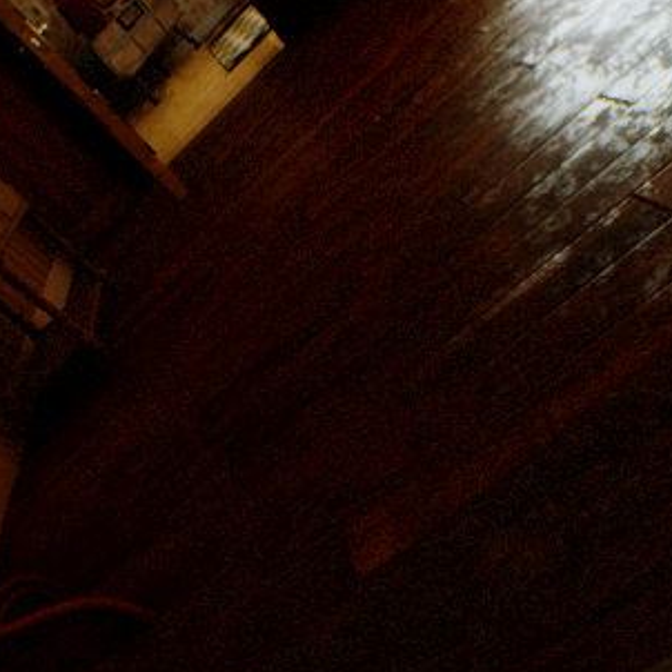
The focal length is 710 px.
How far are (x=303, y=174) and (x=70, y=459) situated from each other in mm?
1449

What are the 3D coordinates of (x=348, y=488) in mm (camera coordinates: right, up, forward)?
(18, -305, 1403)

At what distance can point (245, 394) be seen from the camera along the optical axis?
1953 millimetres

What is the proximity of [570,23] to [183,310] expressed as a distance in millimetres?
1619

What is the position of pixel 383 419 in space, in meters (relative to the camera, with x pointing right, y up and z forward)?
(0.09, -0.18, 1.48)

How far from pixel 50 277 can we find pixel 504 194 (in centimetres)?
353

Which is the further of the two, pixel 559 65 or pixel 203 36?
pixel 203 36

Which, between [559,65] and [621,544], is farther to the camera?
[559,65]

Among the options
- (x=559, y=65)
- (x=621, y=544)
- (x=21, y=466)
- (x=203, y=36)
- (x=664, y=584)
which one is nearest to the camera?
(x=664, y=584)

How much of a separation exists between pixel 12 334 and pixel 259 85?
7.92 ft

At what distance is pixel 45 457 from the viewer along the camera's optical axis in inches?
106

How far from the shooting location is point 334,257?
7.18ft

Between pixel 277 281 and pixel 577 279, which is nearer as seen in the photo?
pixel 577 279

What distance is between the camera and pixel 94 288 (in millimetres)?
3317

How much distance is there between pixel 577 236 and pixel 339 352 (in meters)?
0.60

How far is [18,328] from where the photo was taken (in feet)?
12.0

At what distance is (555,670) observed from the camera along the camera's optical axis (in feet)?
2.98

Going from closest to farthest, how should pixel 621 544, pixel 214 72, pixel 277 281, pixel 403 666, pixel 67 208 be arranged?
pixel 621 544 → pixel 403 666 → pixel 277 281 → pixel 67 208 → pixel 214 72

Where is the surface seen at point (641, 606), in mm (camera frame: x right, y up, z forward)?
(369, -334, 901)

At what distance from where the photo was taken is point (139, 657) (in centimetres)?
145

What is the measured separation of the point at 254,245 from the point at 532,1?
125 centimetres

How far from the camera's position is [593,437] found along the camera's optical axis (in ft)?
3.69

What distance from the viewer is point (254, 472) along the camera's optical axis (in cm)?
166
